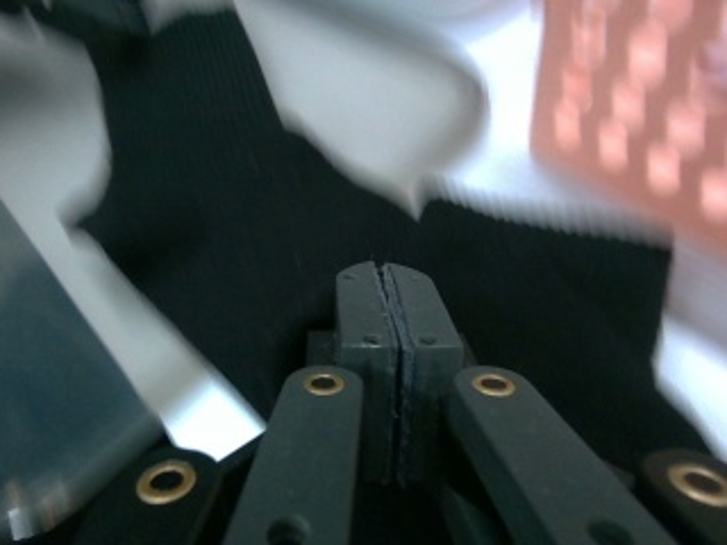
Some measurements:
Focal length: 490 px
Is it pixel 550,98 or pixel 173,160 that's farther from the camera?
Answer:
Pixel 173,160.
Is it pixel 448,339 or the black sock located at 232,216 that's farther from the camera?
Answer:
The black sock located at 232,216.
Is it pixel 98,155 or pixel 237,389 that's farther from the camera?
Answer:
Pixel 98,155.
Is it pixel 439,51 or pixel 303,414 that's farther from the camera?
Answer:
Pixel 439,51.
